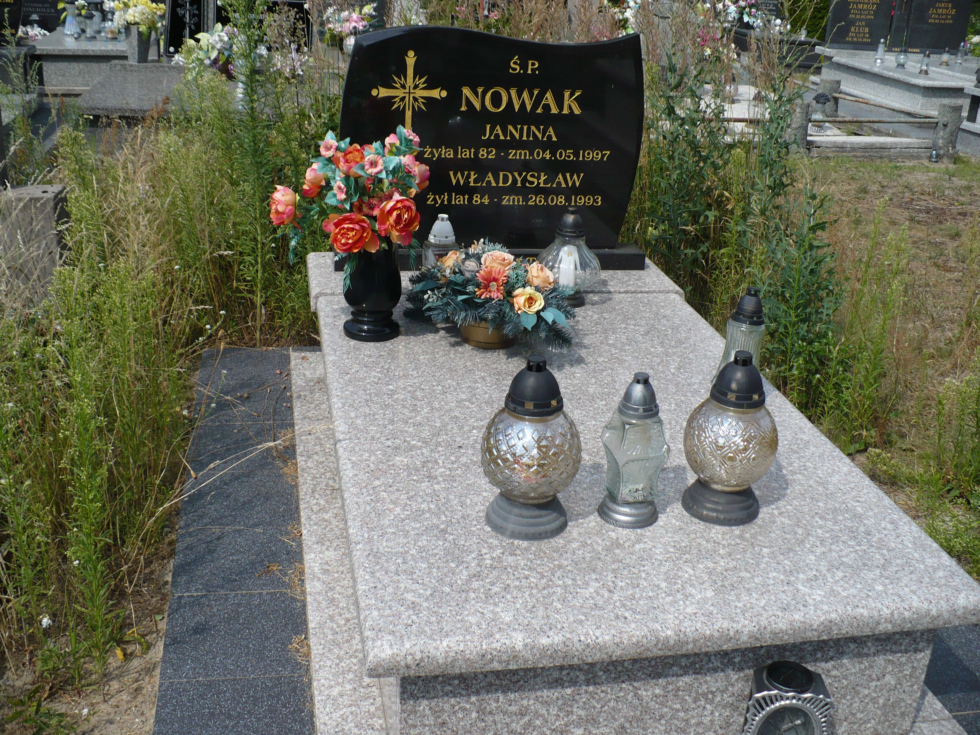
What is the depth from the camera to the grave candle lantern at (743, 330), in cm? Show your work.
Opposite edges: (757, 288), (716, 374)
True span parallel to the image plane: about 23.1 cm
Span in pixels = sqrt((757 - 716)^2 + (374 - 288)^2) = 95 px
Focal length: about 1050 px
Distance from the camera = focal length * true span / span in pixels = 1050 * 23.1 / 95 = 255.3 cm
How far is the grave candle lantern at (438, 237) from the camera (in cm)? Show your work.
Opposite edges: (448, 215), (423, 266)
True span parallel to the image plane: about 16.8 cm
Span in pixels = sqrt((448 - 423)^2 + (266 - 215)^2) = 57 px
Distance from the camera = focal length * true span / span in pixels = 1050 * 16.8 / 57 = 309.5 cm
